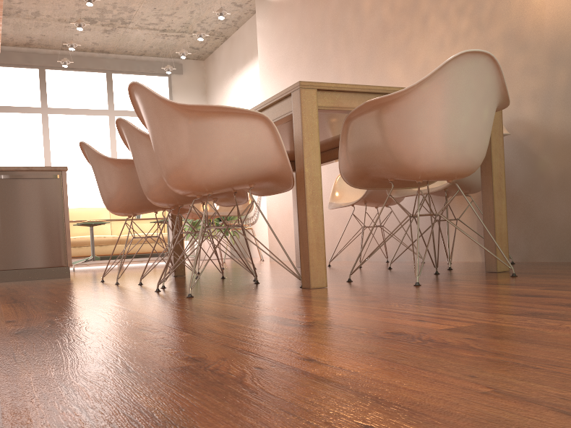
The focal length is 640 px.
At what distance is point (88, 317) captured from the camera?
6.03 ft

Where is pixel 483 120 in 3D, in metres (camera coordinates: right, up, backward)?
(0.78, 0.36, -2.54)

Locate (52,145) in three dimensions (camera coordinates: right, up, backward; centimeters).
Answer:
(-363, 106, -1000)

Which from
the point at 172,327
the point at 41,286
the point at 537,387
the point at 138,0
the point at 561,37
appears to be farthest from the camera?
the point at 138,0

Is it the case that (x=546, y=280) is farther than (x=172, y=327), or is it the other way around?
(x=546, y=280)

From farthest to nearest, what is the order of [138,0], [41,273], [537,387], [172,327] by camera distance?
[138,0]
[41,273]
[172,327]
[537,387]

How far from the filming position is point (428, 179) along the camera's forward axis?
101 inches

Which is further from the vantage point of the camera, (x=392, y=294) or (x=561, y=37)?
(x=561, y=37)

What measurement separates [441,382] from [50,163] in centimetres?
999

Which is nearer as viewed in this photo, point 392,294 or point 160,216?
point 392,294

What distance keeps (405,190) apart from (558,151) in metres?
0.84

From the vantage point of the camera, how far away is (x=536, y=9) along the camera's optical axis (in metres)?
3.66

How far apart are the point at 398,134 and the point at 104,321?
4.44 feet

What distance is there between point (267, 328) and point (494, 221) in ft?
5.95

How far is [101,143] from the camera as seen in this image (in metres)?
10.3

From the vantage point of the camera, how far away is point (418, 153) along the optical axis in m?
2.47

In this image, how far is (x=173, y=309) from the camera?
1.94 m

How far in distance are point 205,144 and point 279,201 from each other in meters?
4.37

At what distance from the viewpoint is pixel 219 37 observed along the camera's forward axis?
9.98 metres

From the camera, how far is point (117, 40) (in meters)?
9.87

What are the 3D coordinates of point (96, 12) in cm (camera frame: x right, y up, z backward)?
(-252, 268, -869)

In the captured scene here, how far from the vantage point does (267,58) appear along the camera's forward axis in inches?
275

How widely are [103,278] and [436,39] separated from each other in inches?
112
